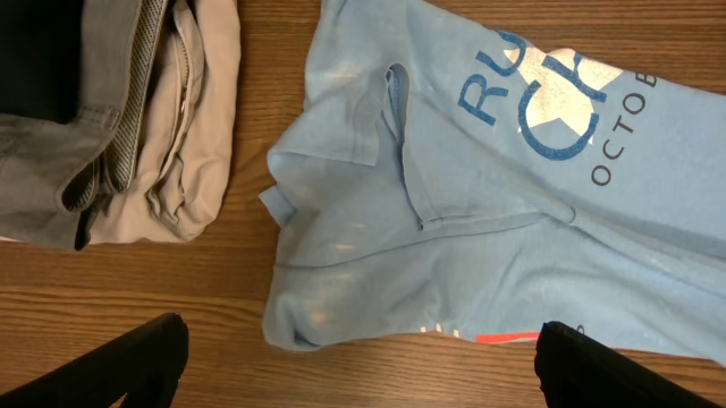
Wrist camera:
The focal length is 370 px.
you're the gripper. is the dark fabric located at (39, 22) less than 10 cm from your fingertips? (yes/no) No
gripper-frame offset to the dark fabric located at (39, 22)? 15.0 cm left, 7.4 cm up and 11.8 cm forward
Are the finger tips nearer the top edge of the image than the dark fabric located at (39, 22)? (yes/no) No
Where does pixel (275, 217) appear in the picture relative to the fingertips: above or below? Above
